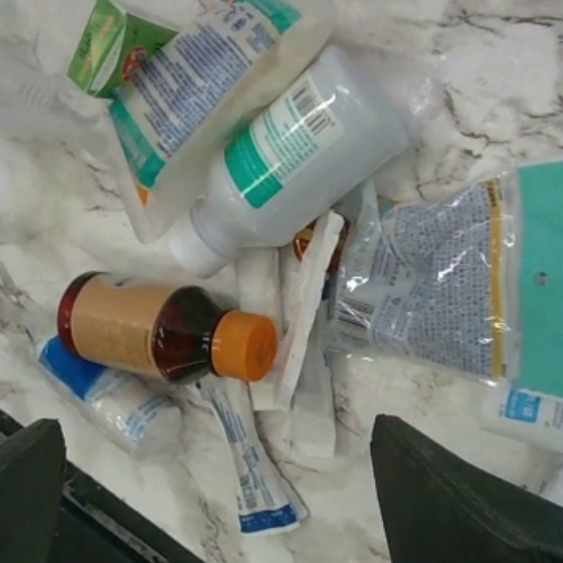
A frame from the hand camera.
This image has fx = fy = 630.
For a loop over y counting up from 0 in top-left-origin pixel coordinates, which is reached first, the white bottle at pixel <334, 128> or the amber bottle at pixel <167, 331>?
the white bottle

Suppose the amber bottle at pixel <167, 331> got nudged directly away from the white bottle at pixel <334, 128>. Would it move to the left or right in the image?
left

Does nudging the orange cap at pixel <245, 342> toward the left edge of the picture mean closing in on the white bottle at pixel <334, 128> sideways?
no

Once the photo is flipped left to right, which side of the frame holds the amber bottle at pixel <167, 331>, left or right?
right

